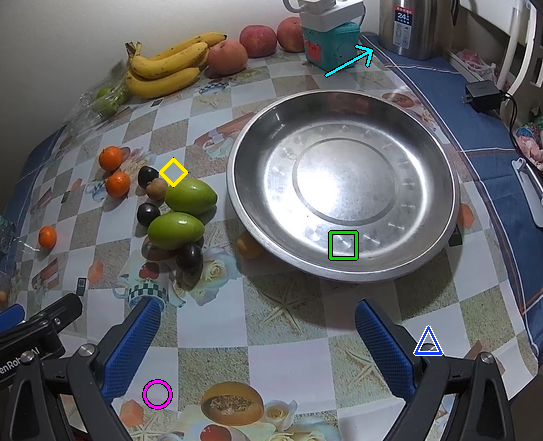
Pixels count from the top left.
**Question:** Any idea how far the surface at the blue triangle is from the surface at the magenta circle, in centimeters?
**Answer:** Straight line: 24.8 centimetres.

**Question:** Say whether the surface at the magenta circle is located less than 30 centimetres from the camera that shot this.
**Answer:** Yes.

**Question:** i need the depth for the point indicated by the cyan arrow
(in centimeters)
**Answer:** It's 37.3 centimetres away.

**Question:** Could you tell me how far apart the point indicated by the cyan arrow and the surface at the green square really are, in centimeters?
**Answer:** ~43.9 centimetres

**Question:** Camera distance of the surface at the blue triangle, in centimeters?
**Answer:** Estimated at 15.5 centimetres.

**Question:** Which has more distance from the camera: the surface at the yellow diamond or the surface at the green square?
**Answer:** The surface at the yellow diamond lies farther out.

